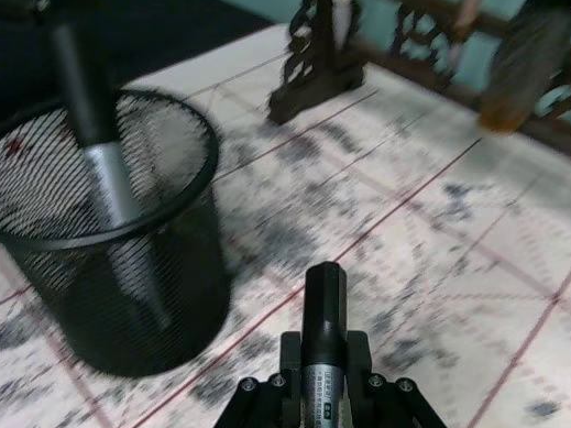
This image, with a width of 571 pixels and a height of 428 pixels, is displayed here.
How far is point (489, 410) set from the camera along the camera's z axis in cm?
18.5

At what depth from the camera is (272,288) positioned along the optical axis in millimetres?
228

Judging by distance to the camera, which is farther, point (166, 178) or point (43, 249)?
point (166, 178)

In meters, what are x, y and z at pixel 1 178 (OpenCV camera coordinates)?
(-0.107, -0.013, 0.167)

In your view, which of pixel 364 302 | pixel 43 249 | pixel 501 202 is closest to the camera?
pixel 43 249

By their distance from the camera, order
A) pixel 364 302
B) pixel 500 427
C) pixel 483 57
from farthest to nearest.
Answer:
pixel 483 57, pixel 364 302, pixel 500 427

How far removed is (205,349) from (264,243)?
0.226ft

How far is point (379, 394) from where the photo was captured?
0.140 meters

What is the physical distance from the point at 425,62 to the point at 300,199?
116 millimetres

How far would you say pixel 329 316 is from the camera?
16.3 centimetres

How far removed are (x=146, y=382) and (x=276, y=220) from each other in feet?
0.369

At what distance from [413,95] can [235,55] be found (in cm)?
16.7

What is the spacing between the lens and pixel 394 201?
0.272 meters

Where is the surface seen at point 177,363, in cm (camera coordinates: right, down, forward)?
(-4.8, 6.7, 19.7)

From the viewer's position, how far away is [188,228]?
0.153 meters

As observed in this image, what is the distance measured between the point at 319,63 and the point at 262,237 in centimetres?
15.0

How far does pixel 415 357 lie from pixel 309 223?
0.316 feet

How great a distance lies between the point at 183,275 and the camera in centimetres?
16.4

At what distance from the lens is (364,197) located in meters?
0.276

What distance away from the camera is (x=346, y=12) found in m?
0.274

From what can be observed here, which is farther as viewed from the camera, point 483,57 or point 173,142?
point 483,57

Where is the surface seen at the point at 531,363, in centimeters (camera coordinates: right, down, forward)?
(11.6, 7.0, 19.8)
